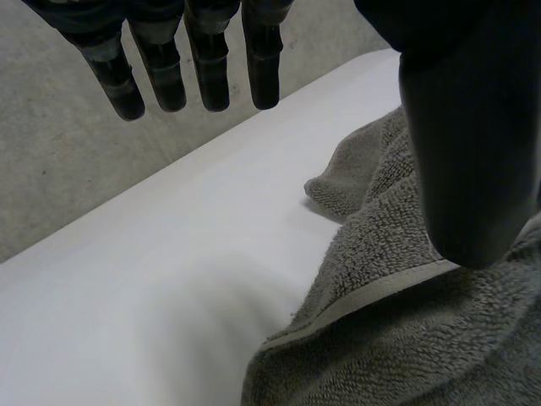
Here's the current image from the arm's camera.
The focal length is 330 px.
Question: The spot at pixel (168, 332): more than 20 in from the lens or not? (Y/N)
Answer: N

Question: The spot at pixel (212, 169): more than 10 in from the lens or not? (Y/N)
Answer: Y

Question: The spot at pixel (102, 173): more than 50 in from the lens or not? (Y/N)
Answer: N

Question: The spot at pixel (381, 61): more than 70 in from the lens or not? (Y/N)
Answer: N

